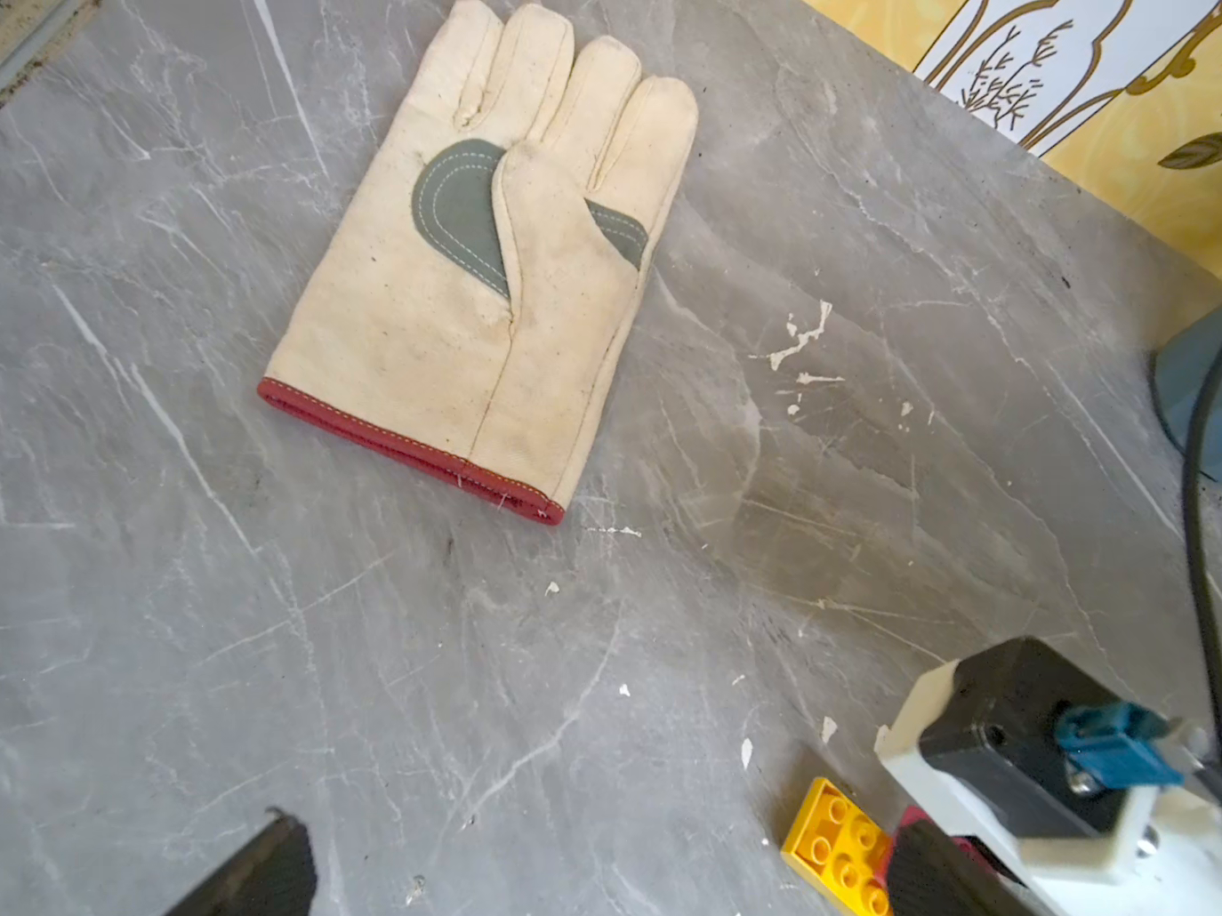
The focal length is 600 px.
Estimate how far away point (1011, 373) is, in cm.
37.0
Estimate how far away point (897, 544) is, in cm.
31.0
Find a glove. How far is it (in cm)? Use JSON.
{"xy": [473, 277], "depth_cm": 26.6}
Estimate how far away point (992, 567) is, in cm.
32.5
